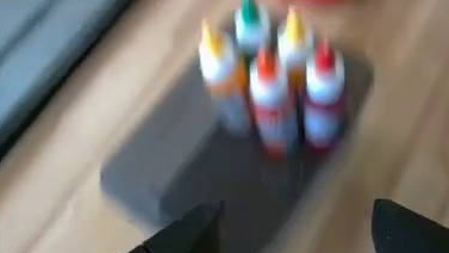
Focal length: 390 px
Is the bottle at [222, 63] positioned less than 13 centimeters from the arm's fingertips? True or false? False.
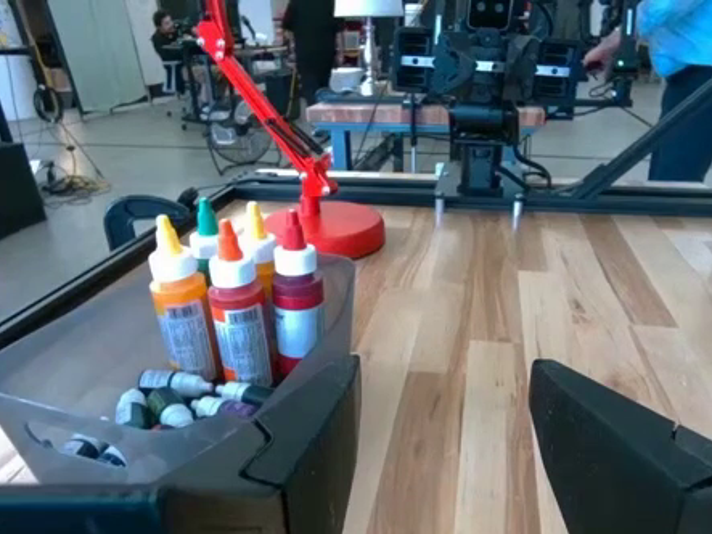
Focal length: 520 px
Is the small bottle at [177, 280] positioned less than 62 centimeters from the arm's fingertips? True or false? True.
